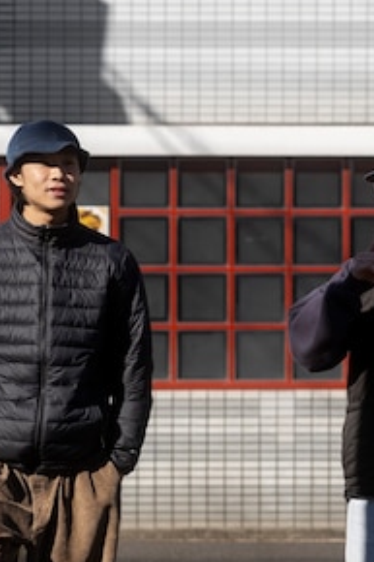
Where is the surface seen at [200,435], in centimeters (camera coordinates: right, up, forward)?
(9, -107, 2330)

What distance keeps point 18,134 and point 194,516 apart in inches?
553

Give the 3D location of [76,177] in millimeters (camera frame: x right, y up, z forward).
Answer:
(-311, 292, 9444)

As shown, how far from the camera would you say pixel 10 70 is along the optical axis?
23.8 metres

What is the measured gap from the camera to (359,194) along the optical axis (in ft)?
77.9

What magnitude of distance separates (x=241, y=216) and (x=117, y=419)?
14428 millimetres

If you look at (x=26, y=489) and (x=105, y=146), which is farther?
(x=105, y=146)

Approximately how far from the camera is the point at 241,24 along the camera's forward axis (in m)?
23.8

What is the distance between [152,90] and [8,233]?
14.4 meters

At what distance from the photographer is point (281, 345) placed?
23851 mm

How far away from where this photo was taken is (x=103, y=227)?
23566mm

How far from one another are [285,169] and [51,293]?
14.5m

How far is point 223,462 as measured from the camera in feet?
76.3

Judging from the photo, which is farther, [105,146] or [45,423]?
[105,146]

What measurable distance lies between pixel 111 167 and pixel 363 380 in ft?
47.5

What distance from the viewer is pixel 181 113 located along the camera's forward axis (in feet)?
78.1

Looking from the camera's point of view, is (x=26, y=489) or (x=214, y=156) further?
(x=214, y=156)

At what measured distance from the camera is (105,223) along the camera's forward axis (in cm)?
2364

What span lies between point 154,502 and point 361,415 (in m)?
14.0

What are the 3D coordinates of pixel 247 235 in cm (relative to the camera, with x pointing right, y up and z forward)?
(43, 32, 2381)

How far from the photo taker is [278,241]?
23.8 metres
